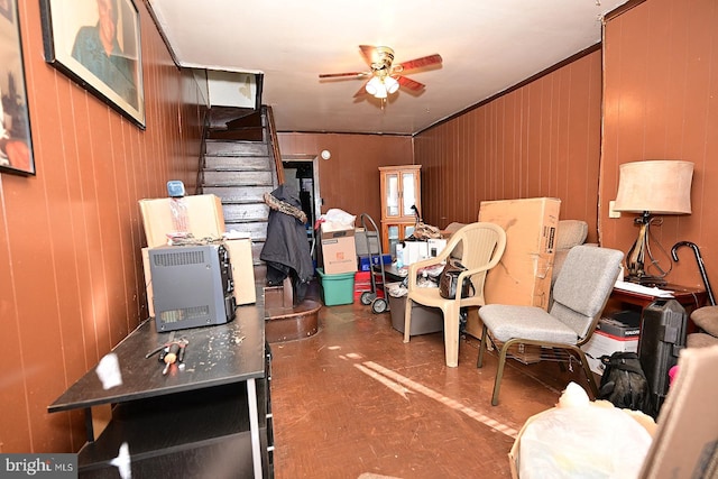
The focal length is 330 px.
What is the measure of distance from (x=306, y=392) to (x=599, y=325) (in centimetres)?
205

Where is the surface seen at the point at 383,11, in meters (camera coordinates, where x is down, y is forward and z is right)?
(-1.67, 2.44, 0.18)

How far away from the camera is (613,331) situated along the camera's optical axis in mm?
2170

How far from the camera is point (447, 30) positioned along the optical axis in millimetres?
2730

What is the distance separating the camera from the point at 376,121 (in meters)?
5.59

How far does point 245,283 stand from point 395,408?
1.20 metres

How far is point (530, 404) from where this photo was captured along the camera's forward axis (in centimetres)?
207

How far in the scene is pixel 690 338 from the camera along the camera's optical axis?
1.63m

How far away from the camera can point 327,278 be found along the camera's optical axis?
4.38m

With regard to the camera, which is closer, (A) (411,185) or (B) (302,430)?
(B) (302,430)

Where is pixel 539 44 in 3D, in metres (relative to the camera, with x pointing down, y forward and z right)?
(-1.75, 2.98, 1.61)

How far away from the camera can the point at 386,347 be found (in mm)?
3043

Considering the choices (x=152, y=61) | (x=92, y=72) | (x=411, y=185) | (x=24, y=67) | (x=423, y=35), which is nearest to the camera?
(x=24, y=67)

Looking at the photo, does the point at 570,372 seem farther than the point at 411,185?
No

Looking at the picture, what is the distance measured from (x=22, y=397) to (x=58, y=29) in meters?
1.14

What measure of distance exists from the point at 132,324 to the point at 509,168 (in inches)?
159

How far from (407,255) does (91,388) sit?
319cm

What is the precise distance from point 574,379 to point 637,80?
7.25 feet

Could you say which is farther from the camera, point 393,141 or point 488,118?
point 393,141

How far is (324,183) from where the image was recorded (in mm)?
6227

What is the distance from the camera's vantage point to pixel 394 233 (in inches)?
237

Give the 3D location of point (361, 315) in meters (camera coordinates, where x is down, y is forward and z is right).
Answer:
(0.91, 3.98, 0.03)

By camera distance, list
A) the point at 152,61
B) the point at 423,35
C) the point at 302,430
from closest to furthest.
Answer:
the point at 302,430 < the point at 152,61 < the point at 423,35
